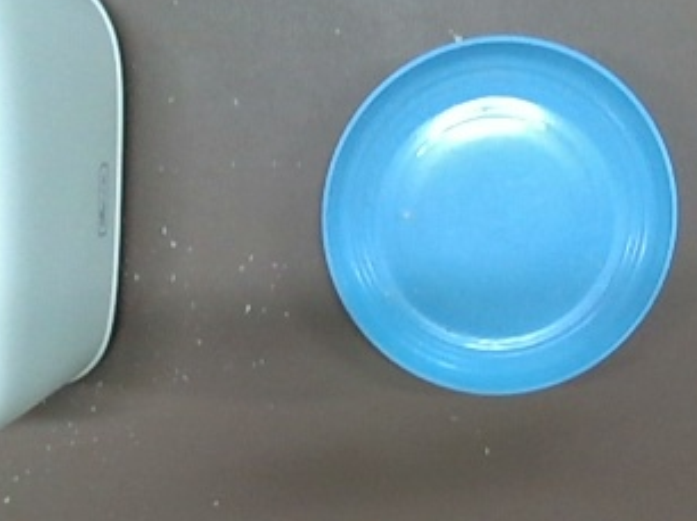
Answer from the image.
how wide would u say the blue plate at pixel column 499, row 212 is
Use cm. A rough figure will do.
20 cm.

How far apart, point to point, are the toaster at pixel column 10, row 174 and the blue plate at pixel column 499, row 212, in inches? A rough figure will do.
10 in.

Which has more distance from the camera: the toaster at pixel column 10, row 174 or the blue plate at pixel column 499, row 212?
The blue plate.

